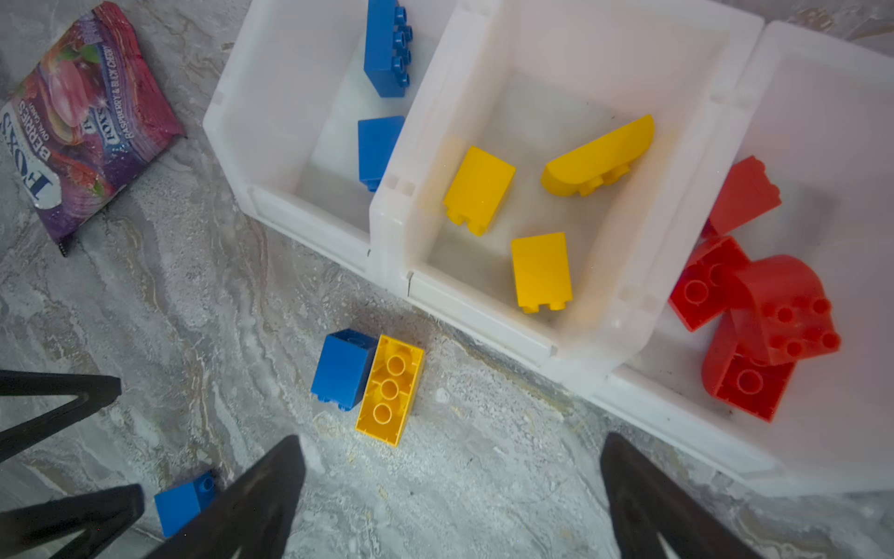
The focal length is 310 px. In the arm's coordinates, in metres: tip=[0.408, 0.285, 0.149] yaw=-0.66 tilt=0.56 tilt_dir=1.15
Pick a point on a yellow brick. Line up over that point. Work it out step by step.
Yellow brick: pixel (389, 389)
Spot straight below the gripper: (475, 365)
Error right in the image ~ -0.057 m
Error up in the image ~ -0.014 m
Image right, in the arm's axes = (cos(yaw), sin(yaw)) = (cos(-0.66), sin(-0.66)) = (0.790, -0.613)
Image up, in the arm's axes = (-sin(yaw), cos(yaw)) = (0.613, 0.790)
Move = error right * image right + error up * image up = -0.057 * (0.790, -0.613) + (-0.014) * (0.613, 0.790) = (-0.054, 0.024) m
New position = tip + move = (0.408, 0.285) + (-0.054, 0.024) = (0.354, 0.309) m
Length of the move = sqrt((-0.054)**2 + 0.024**2) = 0.059 m
Lined up already (within 0.02 m)? 0.059 >= 0.02, so no
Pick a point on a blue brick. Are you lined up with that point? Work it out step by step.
Blue brick: pixel (342, 367)
Spot straight below the gripper: (475, 365)
Error right in the image ~ -0.087 m
Error up in the image ~ 0.001 m
Image right, in the arm's axes = (cos(yaw), sin(yaw)) = (cos(-0.66), sin(-0.66)) = (0.790, -0.613)
Image up, in the arm's axes = (-sin(yaw), cos(yaw)) = (0.613, 0.790)
Move = error right * image right + error up * image up = -0.087 * (0.790, -0.613) + 0.001 * (0.613, 0.790) = (-0.068, 0.054) m
New position = tip + move = (0.408, 0.285) + (-0.068, 0.054) = (0.340, 0.339) m
Length of the move = sqrt((-0.068)**2 + 0.054**2) = 0.087 m
Lined up (within 0.02 m)? 0.087 >= 0.02, so no
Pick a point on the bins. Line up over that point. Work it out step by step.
Bins: pixel (310, 228)
Spot straight below the gripper: (475, 365)
Error right in the image ~ -0.105 m
Error up in the image ~ 0.087 m
Image right, in the arm's axes = (cos(yaw), sin(yaw)) = (cos(-0.66), sin(-0.66)) = (0.790, -0.613)
Image up, in the arm's axes = (-sin(yaw), cos(yaw)) = (0.613, 0.790)
Move = error right * image right + error up * image up = -0.105 * (0.790, -0.613) + 0.087 * (0.613, 0.790) = (-0.030, 0.133) m
New position = tip + move = (0.408, 0.285) + (-0.030, 0.133) = (0.378, 0.418) m
Length of the move = sqrt((-0.030)**2 + 0.133**2) = 0.136 m
Lined up already (within 0.02 m)? 0.136 >= 0.02, so no
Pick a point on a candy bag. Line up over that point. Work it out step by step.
Candy bag: pixel (86, 116)
Spot straight below the gripper: (475, 365)
Error right in the image ~ -0.304 m
Error up in the image ~ 0.174 m
Image right, in the arm's axes = (cos(yaw), sin(yaw)) = (cos(-0.66), sin(-0.66)) = (0.790, -0.613)
Image up, in the arm's axes = (-sin(yaw), cos(yaw)) = (0.613, 0.790)
Move = error right * image right + error up * image up = -0.304 * (0.790, -0.613) + 0.174 * (0.613, 0.790) = (-0.133, 0.324) m
New position = tip + move = (0.408, 0.285) + (-0.133, 0.324) = (0.275, 0.609) m
Length of the move = sqrt((-0.133)**2 + 0.324**2) = 0.350 m
Lined up already (within 0.02 m)? 0.350 >= 0.02, so no
